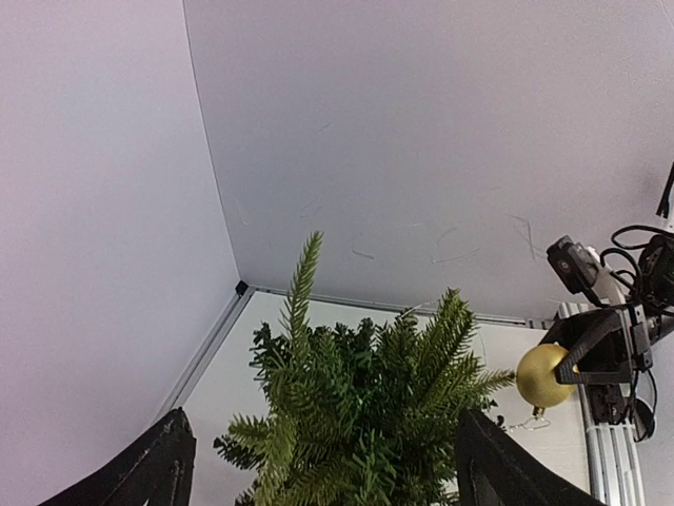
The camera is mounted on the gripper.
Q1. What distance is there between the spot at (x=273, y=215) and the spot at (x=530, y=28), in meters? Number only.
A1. 0.585

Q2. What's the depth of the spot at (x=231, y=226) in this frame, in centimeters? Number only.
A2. 77.4

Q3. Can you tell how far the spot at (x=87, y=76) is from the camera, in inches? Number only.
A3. 14.6

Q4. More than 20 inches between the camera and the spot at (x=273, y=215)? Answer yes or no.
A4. yes

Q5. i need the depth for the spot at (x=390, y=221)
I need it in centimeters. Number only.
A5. 66.5

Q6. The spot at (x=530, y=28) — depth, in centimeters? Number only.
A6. 41.1

